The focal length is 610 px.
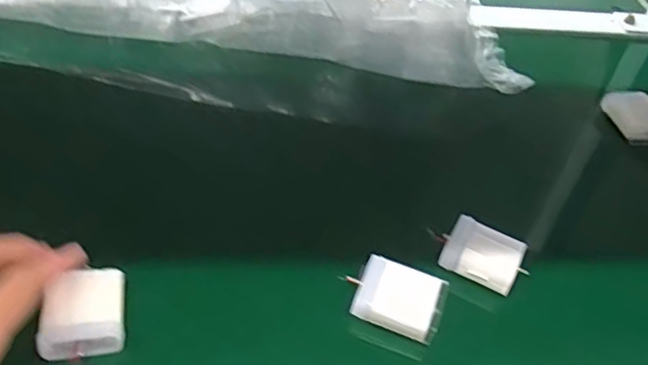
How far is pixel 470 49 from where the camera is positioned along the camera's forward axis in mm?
548

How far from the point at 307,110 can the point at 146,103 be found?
16.4 centimetres

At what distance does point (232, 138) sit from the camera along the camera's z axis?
655 millimetres

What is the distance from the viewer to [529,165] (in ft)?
2.754

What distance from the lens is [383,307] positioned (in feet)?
1.188

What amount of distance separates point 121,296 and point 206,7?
0.967 ft

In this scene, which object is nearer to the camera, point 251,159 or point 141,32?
point 141,32

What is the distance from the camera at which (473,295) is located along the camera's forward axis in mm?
424

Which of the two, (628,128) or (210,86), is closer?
(628,128)

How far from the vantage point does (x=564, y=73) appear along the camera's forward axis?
776 mm

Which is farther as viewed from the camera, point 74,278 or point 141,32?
point 141,32

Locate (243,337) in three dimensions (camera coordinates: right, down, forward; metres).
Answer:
(-0.051, 0.098, 0.383)

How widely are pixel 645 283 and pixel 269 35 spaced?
14.62 inches

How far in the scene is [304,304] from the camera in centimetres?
40.4

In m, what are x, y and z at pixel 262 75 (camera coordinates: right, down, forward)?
(-0.066, -0.113, 0.642)

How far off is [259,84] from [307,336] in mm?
323

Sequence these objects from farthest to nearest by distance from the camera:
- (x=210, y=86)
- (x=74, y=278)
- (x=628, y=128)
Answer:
(x=210, y=86) > (x=628, y=128) > (x=74, y=278)

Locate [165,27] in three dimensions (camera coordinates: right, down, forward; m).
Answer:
(-0.150, -0.147, 0.576)

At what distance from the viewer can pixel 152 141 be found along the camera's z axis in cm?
62.4

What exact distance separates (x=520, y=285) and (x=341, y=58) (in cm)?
26.6

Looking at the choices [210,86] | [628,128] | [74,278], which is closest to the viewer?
[74,278]

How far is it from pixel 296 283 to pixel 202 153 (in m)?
0.290

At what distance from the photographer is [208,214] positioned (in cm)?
67.9
